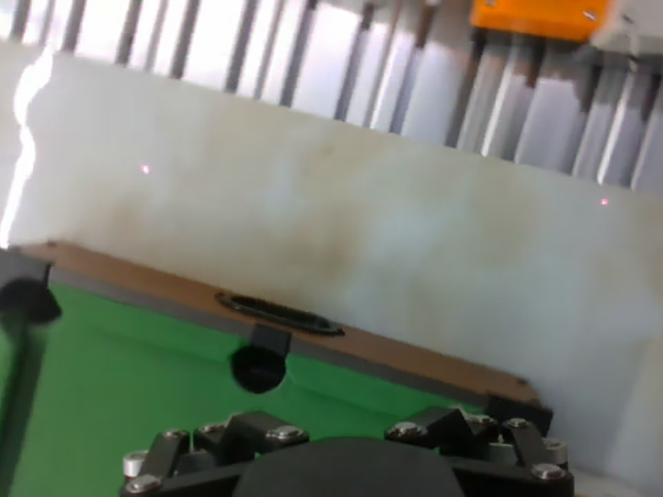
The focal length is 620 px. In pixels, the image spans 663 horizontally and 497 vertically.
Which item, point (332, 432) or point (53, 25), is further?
point (53, 25)

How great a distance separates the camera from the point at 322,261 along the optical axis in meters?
0.44

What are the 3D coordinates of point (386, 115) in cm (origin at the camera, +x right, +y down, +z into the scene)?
(3.8, -9.2, 42.9)

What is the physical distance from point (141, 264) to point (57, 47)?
6.44 inches

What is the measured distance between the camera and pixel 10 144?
0.46 m

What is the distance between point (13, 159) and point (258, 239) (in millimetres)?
186

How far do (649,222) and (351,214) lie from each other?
7.97 inches

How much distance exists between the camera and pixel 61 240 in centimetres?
45.8

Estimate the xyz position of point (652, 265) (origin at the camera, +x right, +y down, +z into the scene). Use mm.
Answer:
(218, 12, 416)

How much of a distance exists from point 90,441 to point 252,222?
0.574 feet

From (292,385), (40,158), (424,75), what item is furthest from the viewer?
(40,158)

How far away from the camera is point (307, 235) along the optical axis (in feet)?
1.44

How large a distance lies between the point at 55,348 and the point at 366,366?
199 mm

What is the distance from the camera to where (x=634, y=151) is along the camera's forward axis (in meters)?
0.41

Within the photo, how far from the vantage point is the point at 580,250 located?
420 millimetres

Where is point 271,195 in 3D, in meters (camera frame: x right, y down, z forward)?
(-0.042, -0.037, 0.441)

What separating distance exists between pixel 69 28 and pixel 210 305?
8.90 inches

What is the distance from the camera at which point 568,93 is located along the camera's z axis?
41.6cm

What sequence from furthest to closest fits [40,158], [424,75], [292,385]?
1. [40,158]
2. [424,75]
3. [292,385]

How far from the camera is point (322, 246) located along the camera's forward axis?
1.440 ft

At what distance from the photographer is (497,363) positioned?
431 millimetres

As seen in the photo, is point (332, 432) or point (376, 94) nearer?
point (332, 432)

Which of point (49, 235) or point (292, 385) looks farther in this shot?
point (49, 235)
